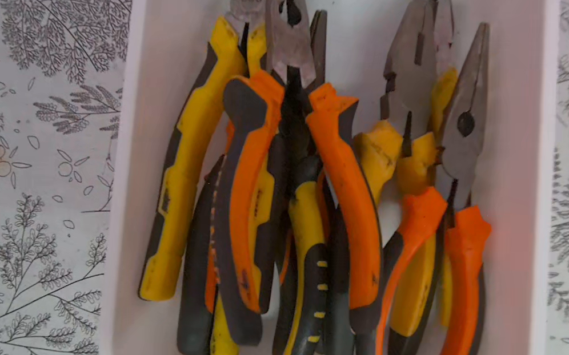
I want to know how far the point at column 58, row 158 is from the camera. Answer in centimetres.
Around 23.7cm.
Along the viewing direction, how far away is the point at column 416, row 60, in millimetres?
Roughly 178mm.
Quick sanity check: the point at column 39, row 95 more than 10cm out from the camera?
yes
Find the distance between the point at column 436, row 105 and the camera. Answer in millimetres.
Its depth is about 180mm.
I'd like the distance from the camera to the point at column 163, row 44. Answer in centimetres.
17.8cm.
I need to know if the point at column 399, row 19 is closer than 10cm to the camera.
no
